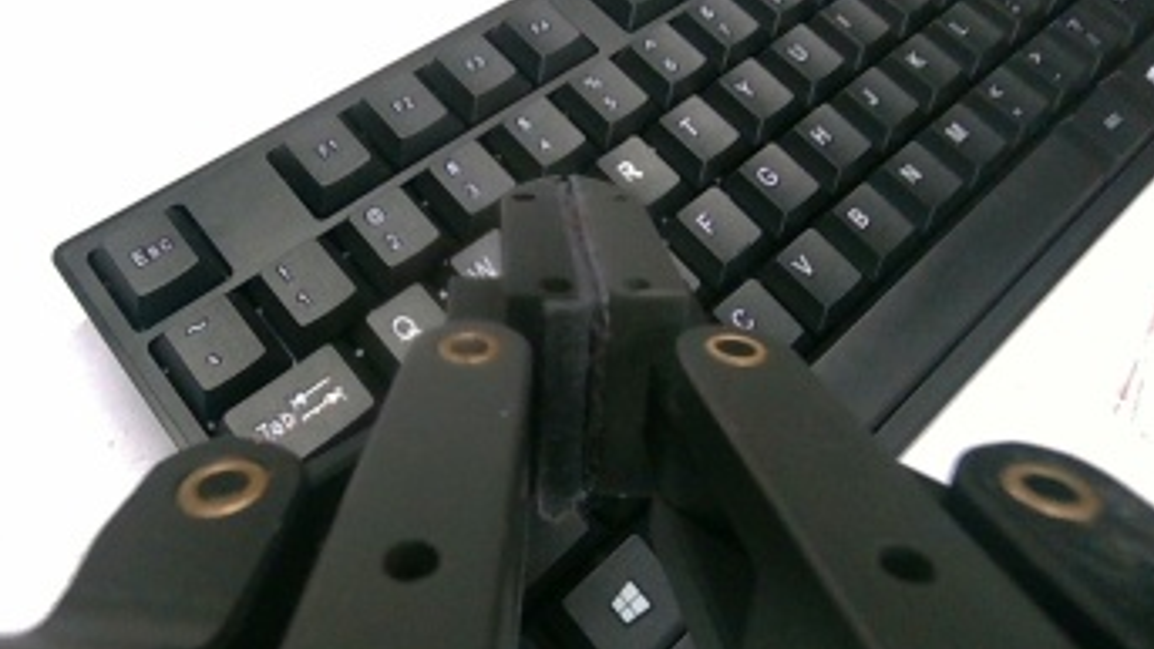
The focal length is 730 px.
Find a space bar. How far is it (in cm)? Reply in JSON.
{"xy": [906, 334], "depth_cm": 14.2}
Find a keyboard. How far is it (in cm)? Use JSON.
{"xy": [886, 89], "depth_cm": 16.5}
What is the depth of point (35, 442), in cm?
13.2
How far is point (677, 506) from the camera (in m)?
0.081
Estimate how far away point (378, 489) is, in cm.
6.0
